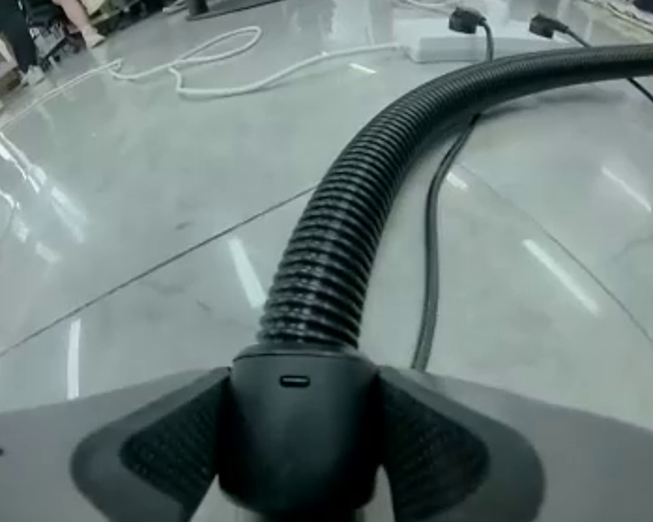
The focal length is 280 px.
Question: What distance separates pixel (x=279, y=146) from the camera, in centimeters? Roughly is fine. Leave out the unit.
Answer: 23

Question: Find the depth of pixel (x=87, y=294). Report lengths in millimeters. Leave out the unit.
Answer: 165

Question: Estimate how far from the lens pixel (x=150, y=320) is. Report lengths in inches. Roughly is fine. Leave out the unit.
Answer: 6

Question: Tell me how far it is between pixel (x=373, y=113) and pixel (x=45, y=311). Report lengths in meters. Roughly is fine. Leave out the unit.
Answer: 0.33

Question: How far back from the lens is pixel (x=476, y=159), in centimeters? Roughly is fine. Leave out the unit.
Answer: 20

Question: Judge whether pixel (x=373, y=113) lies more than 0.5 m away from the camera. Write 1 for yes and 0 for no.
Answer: 0

